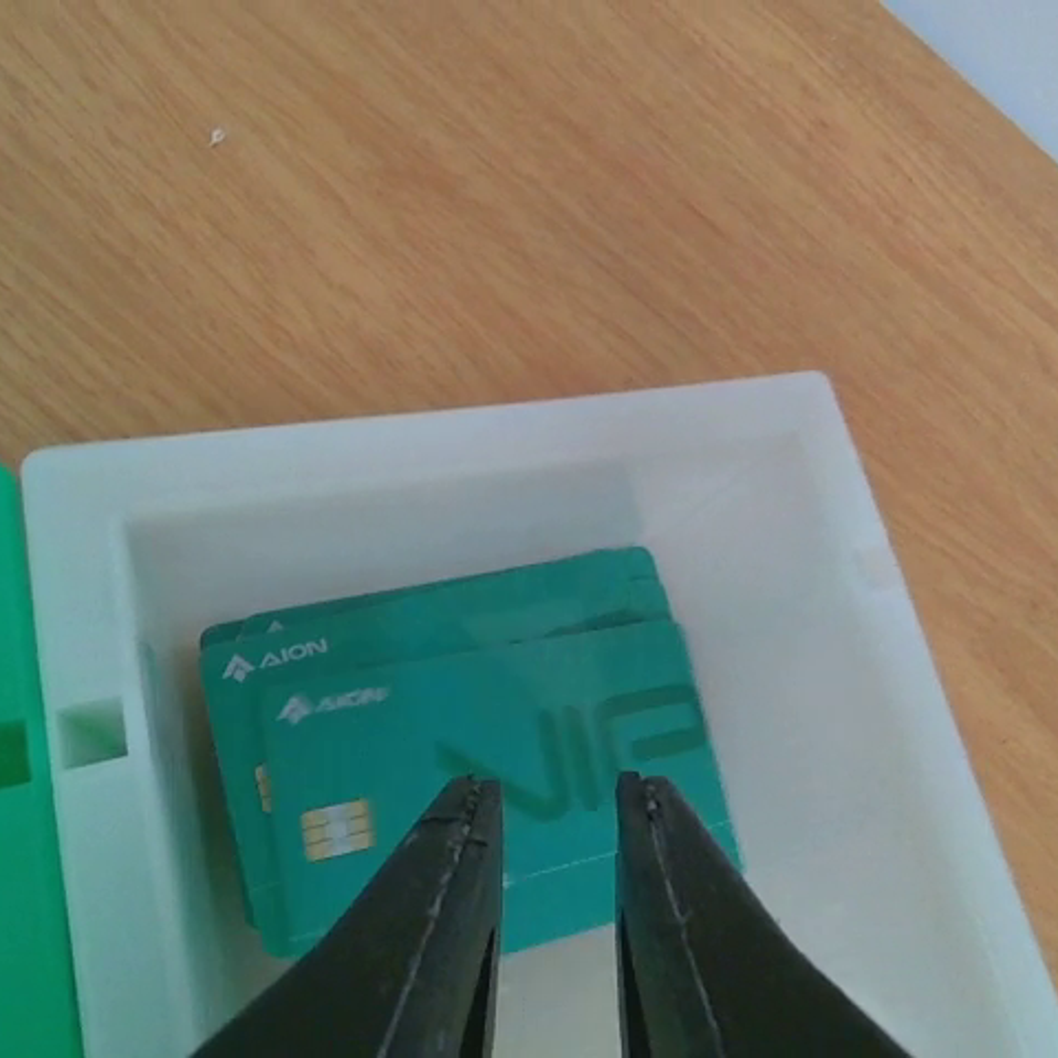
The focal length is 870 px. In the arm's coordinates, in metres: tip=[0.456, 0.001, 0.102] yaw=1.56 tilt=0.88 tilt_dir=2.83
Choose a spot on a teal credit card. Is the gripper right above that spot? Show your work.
Teal credit card: pixel (549, 717)
Going straight down, the gripper lands at: (411, 841)
Gap right in the image: about 0.021 m
Gap up in the image: about 0.023 m
Image right, in the arm's axes = (cos(yaw), sin(yaw)) = (cos(1.56), sin(1.56)) = (0.011, 1.000)
Image up, in the arm's axes = (-sin(yaw), cos(yaw)) = (-1.000, 0.011)
Move = gap right * image right + gap up * image up = 0.021 * (0.011, 1.000) + 0.023 * (-1.000, 0.011) = (-0.023, 0.021) m
New position = tip + move = (0.456, 0.001) + (-0.023, 0.021) = (0.433, 0.022) m
Length of the move = sqrt((-0.023)^2 + 0.021^2) = 0.031 m
Lined up (within 0.02 m)? 0.031 >= 0.02, so no
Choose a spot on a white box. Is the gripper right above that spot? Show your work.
White box: pixel (168, 538)
Going straight down, the gripper lands at: (411, 841)
Gap right in the image: about -0.046 m
Gap up in the image: about 0.035 m
Image right, in the arm's axes = (cos(yaw), sin(yaw)) = (cos(1.56), sin(1.56)) = (0.011, 1.000)
Image up, in the arm's axes = (-sin(yaw), cos(yaw)) = (-1.000, 0.011)
Move = gap right * image right + gap up * image up = -0.046 * (0.011, 1.000) + 0.035 * (-1.000, 0.011) = (-0.036, -0.046) m
New position = tip + move = (0.456, 0.001) + (-0.036, -0.046) = (0.420, -0.045) m
Length of the move = sqrt((-0.036)^2 + (-0.046)^2) = 0.058 m
Lined up (within 0.02 m)? 0.058 >= 0.02, so no
